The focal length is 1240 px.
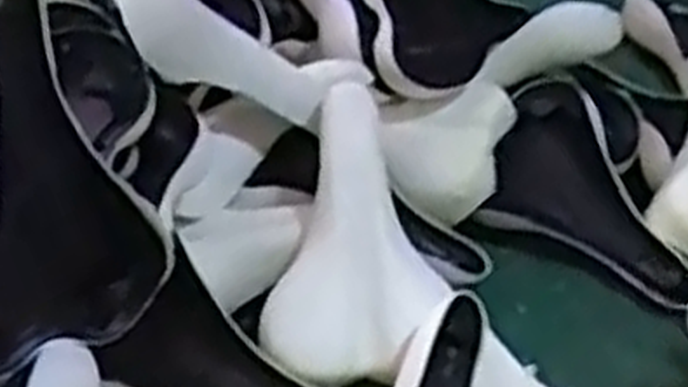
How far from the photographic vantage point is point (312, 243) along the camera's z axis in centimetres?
97.2

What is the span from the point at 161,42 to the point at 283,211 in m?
0.173

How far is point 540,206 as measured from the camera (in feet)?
3.753

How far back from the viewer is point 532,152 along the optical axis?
1164 mm

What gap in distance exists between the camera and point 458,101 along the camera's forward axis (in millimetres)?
1169

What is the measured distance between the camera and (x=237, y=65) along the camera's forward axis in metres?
1.044

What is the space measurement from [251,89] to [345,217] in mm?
165

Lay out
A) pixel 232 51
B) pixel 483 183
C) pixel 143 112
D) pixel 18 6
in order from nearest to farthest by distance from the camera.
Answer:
pixel 18 6, pixel 143 112, pixel 232 51, pixel 483 183

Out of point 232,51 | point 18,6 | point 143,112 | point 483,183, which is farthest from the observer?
point 483,183

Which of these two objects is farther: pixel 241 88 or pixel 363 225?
pixel 241 88

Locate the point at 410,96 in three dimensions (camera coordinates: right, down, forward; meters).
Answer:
(0.065, -0.095, 1.224)

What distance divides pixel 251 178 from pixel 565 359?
31.2cm

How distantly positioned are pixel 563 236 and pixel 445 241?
109mm

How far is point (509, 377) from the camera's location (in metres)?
0.908

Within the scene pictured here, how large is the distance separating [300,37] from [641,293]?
1.331 ft

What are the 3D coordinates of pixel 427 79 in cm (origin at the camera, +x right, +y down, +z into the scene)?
(7.9, -10.8, 117.6)

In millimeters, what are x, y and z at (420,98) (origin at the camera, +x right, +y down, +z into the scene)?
(72, -90, 1175)

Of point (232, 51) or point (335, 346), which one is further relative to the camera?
point (232, 51)

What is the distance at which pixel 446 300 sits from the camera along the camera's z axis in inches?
35.95

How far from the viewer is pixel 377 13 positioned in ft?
3.832

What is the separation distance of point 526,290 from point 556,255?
0.049 m

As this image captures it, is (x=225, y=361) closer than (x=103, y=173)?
No

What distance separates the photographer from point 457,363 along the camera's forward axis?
89.2 cm
